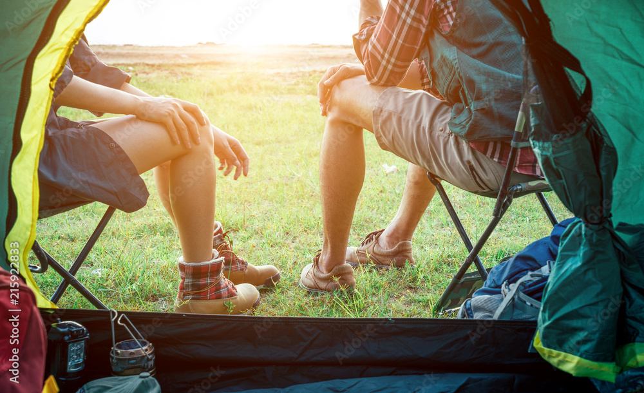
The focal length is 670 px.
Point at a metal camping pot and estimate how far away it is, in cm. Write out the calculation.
Pixel: (131, 352)
Edge pixels: (111, 310), (140, 373)
Span in the image = sqrt((140 - 111)^2 + (373 - 310)^2) = 69 px
Real span: about 16.1 cm
Depth = focal length * real span / span in the image = 670 * 16.1 / 69 = 156.3 cm
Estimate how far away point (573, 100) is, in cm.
143.1
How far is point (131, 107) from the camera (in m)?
1.75
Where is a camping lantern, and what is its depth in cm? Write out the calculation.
Pixel: (67, 351)
Edge pixels: (66, 387), (68, 321)
Span in the image = sqrt((68 - 66)^2 + (387 - 321)^2) = 66 px
Real span: about 15.2 cm
Depth = focal length * real span / span in the image = 670 * 15.2 / 66 = 154.3 cm
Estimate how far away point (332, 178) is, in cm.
203.1
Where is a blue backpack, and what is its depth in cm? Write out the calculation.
Pixel: (516, 283)
Edge pixels: (477, 319), (574, 218)
Span in the image = sqrt((574 - 477)^2 + (319 - 218)^2) = 140 px
Real span: about 35.7 cm
Depth = focal length * real span / span in the image = 670 * 35.7 / 140 = 170.9 cm
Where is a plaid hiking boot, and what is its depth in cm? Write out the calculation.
Pixel: (212, 290)
Edge pixels: (181, 281), (259, 304)
Span in the image = sqrt((259 - 181)^2 + (304 - 281)^2) = 81 px
Real span: about 23.0 cm
Depth = focal length * real span / span in the image = 670 * 23.0 / 81 = 190.2 cm
